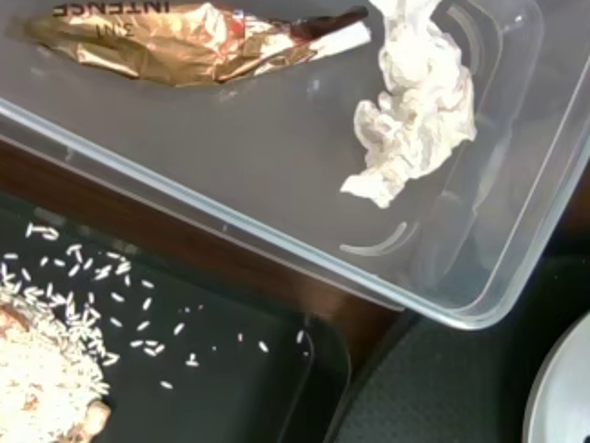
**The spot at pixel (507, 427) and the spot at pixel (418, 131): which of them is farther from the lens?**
the spot at pixel (507, 427)

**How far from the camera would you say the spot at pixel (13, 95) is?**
29.6cm

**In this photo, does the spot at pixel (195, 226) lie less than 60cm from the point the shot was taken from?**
yes

